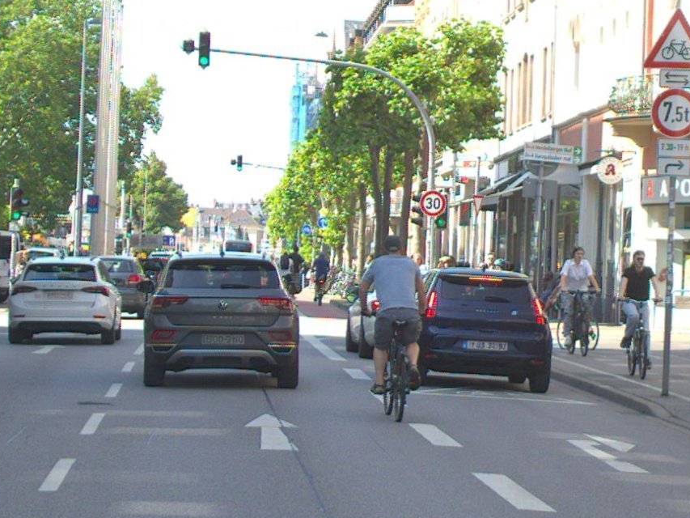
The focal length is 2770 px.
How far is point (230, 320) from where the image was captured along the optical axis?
101 feet

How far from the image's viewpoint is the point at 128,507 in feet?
54.3

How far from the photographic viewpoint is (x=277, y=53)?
66.1 m

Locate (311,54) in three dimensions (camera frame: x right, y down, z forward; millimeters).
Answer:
(-790, -4830, 65960)

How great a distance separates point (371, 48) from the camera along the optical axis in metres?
77.9

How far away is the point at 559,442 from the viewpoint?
24666 millimetres

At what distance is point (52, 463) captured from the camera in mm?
19869

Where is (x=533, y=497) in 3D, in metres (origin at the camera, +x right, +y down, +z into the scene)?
(1.26, 1.58, 18.50)

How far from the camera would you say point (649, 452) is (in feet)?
79.0

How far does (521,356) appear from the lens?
34023mm

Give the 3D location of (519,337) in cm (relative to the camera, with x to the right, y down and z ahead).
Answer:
(215, 96, 3403)

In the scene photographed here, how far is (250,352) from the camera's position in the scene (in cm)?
3072
